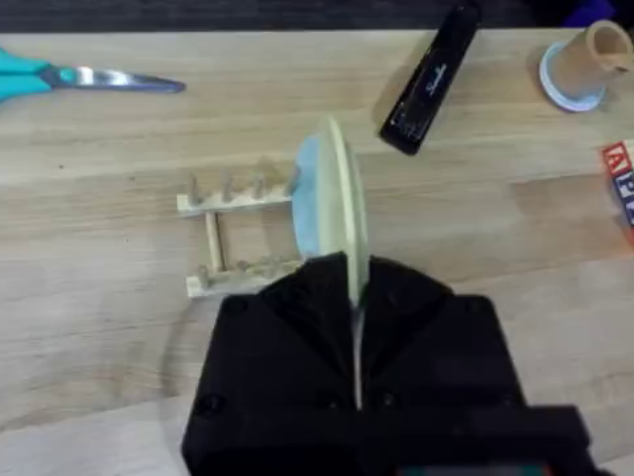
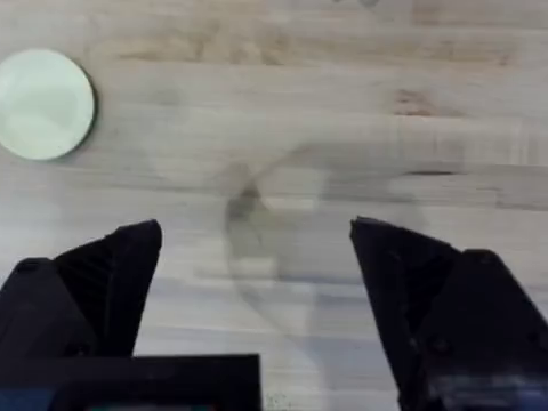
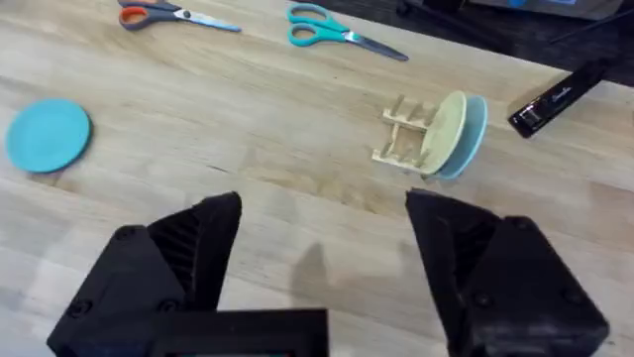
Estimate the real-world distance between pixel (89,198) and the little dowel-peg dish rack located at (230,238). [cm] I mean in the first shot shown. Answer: Around 11.4 centimetres, point to point.
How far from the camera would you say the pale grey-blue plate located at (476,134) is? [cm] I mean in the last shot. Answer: Around 42.7 centimetres.
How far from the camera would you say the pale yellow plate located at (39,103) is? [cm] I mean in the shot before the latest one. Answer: 42.0 centimetres.
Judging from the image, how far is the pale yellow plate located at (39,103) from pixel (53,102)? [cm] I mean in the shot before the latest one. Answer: Somewhere around 1.5 centimetres.
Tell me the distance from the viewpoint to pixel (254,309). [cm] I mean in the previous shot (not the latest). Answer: Pixel (254,309) sits about 44.0 centimetres away.
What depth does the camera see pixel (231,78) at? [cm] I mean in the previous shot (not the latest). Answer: 42.3 centimetres.
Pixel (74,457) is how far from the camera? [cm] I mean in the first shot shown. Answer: The camera is 35.5 centimetres from pixel (74,457).
